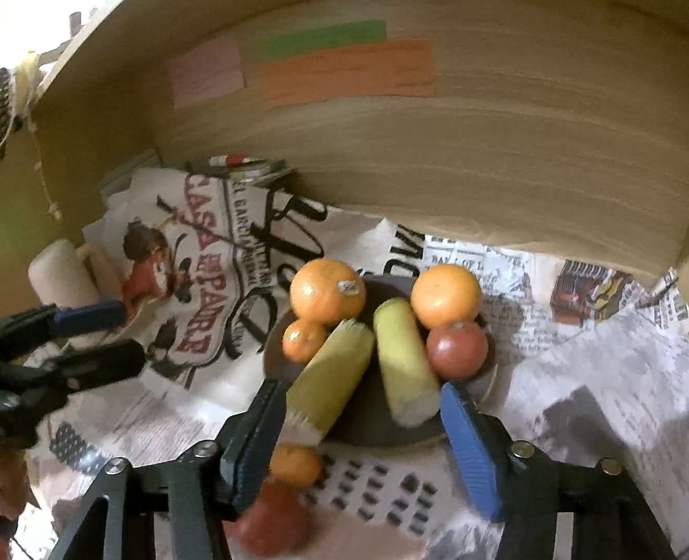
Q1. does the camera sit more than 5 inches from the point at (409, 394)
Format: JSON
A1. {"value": true}

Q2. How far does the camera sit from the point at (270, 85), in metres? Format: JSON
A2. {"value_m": 0.335}

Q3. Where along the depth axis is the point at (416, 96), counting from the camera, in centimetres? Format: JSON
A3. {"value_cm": 28.6}

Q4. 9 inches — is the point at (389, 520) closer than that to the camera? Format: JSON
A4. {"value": true}

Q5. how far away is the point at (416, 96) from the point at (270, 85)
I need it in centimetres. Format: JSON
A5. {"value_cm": 17.8}

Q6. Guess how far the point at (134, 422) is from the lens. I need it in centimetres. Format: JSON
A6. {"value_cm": 22.4}

